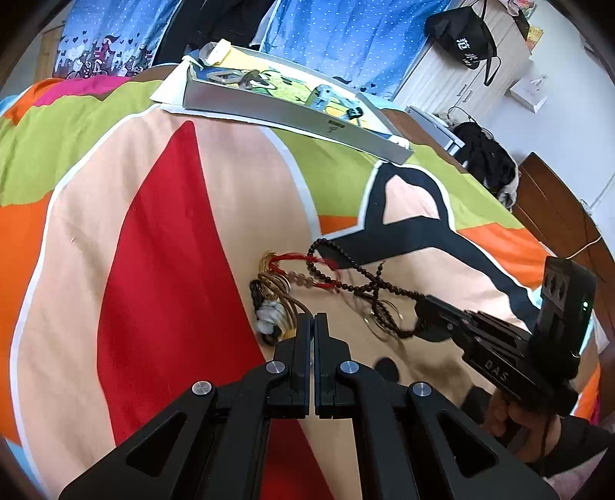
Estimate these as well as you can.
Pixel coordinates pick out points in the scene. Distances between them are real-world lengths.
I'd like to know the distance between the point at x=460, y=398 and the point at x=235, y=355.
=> 24.3 cm
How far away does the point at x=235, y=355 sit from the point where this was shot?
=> 14.1 cm
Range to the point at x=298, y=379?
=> 7.6 cm
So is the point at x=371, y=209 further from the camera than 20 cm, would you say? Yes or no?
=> yes
